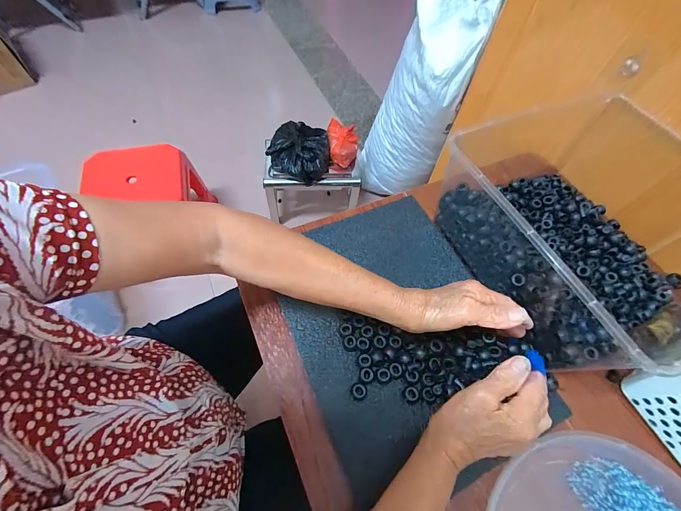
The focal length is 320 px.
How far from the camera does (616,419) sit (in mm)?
363

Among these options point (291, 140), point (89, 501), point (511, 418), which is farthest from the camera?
point (291, 140)

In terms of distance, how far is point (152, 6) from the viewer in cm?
195.9

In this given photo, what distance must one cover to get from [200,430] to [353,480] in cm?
16.6

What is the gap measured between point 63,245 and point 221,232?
113mm

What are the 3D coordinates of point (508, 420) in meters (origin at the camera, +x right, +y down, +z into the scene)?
(0.143, 0.140, 0.268)

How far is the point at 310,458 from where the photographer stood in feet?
1.073

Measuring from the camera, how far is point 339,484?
31.3 cm

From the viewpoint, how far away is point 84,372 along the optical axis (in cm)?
24.0

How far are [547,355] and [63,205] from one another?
18.56 inches

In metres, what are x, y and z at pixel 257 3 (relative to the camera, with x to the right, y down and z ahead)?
(-0.517, -1.572, 1.967)

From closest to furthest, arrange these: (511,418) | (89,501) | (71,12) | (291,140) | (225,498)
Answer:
(89,501), (511,418), (225,498), (291,140), (71,12)

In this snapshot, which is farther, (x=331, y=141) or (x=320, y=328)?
(x=331, y=141)

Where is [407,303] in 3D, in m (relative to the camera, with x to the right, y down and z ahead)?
(0.066, 0.048, 0.310)

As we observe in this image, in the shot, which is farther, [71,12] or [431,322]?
[71,12]

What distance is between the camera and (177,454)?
285 mm

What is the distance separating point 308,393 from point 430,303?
169 millimetres

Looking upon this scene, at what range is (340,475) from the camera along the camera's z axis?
31.7cm

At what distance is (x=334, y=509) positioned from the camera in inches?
11.86

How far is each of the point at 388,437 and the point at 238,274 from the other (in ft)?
0.745

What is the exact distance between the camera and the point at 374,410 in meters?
0.340

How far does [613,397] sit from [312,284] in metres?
0.382

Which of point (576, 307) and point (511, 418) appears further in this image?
point (576, 307)
